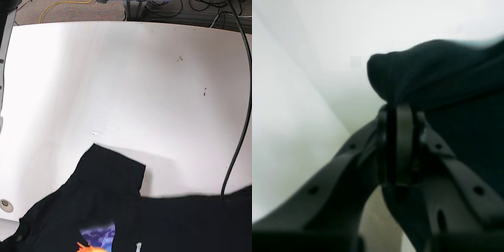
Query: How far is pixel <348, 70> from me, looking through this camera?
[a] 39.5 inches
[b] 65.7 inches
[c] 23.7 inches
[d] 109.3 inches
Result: c
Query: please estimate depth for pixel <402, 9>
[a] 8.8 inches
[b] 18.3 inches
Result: b
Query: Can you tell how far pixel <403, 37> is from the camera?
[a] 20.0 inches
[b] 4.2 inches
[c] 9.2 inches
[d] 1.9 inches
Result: a
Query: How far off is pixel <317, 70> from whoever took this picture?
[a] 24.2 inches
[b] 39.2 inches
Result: a
